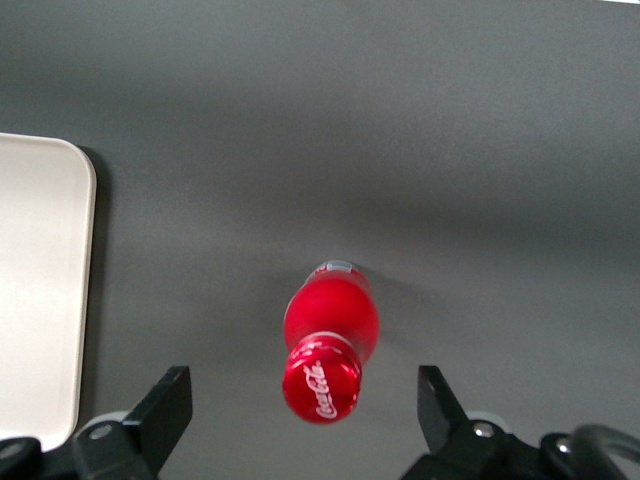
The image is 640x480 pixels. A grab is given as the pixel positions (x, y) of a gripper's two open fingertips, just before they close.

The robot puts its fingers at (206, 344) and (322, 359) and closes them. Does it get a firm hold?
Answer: No

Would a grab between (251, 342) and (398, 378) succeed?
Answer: Yes

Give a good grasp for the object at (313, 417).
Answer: [[266, 348], [384, 364]]

